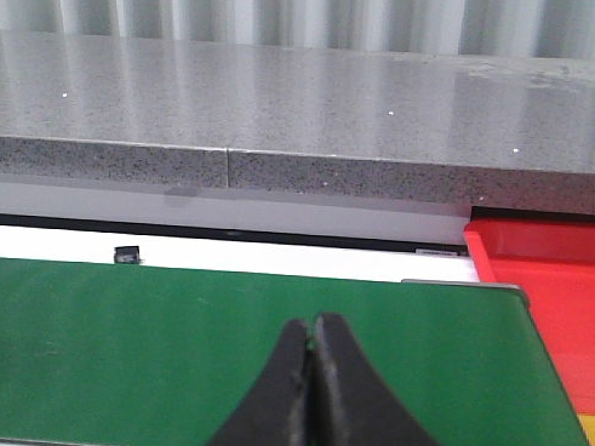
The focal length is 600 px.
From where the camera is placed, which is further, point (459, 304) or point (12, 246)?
point (12, 246)

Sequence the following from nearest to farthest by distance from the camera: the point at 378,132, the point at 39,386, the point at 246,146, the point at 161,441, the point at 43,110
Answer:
the point at 161,441, the point at 39,386, the point at 246,146, the point at 378,132, the point at 43,110

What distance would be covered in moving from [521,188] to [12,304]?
15.81 inches

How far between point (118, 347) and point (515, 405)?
202mm

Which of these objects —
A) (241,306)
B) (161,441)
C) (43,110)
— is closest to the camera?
(161,441)

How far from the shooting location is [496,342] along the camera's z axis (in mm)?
331

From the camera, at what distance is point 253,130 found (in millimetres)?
594

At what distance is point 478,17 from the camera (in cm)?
100.5

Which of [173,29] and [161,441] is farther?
[173,29]

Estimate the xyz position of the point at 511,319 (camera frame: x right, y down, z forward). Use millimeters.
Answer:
(125, 56, 350)

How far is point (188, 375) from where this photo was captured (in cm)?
30.2

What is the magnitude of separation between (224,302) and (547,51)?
87.8cm

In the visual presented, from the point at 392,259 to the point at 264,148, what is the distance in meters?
0.157

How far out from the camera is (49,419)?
275mm

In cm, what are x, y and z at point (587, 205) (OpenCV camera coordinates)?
(25.1, -1.5, 51.4)

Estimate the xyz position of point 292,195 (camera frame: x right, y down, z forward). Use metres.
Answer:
(-0.005, -0.026, 0.566)

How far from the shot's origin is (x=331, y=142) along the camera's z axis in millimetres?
567

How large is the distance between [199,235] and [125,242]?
0.229 ft

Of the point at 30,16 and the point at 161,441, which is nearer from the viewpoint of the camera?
the point at 161,441

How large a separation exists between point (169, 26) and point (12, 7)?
11.47 inches

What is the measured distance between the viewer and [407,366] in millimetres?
311

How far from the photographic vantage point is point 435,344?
328 millimetres

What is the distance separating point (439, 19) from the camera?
3.251 ft
